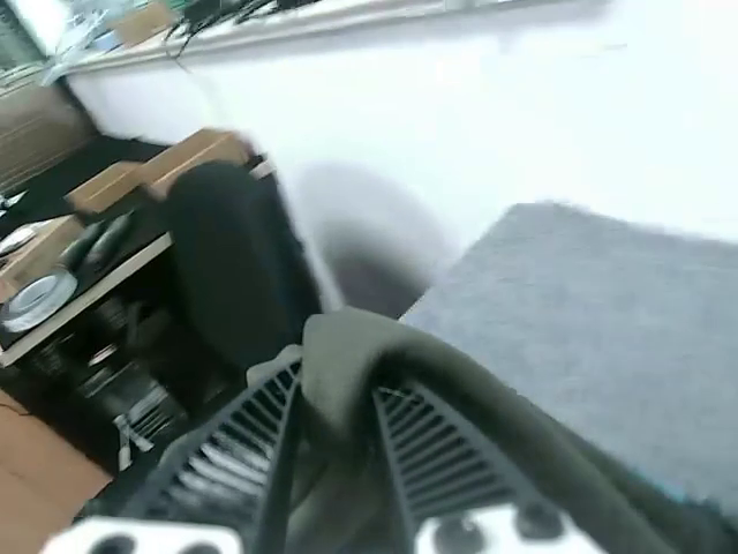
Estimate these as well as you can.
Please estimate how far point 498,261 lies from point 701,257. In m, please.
0.155 m.

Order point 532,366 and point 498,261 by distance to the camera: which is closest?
Point 532,366.

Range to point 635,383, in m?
0.359 m.

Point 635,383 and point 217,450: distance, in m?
0.343 m.

